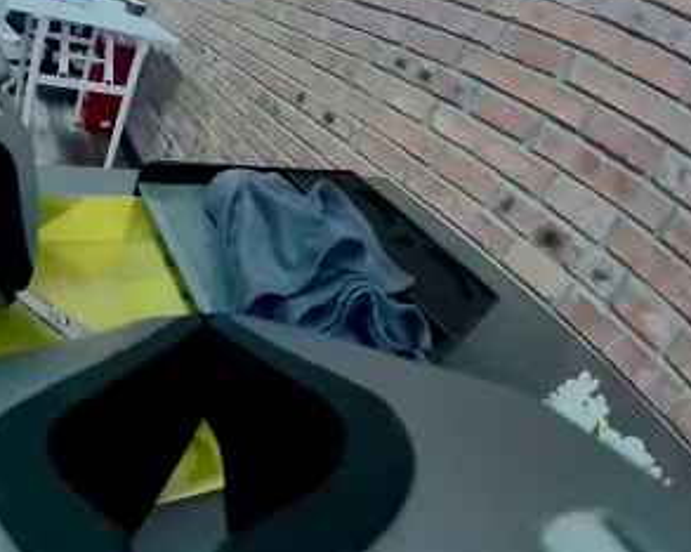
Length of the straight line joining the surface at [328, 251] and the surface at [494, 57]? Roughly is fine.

23 in.

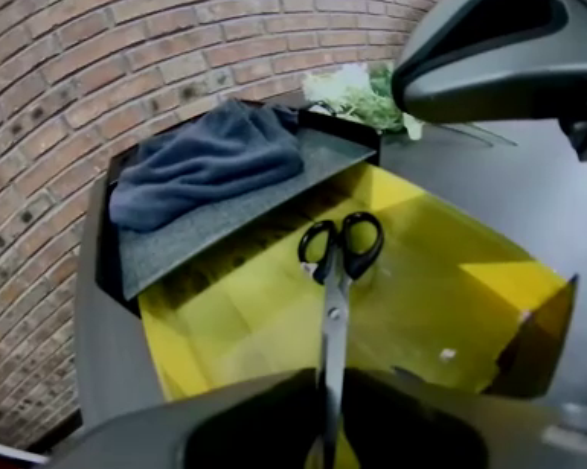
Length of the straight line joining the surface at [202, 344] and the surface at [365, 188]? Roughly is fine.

7 in.

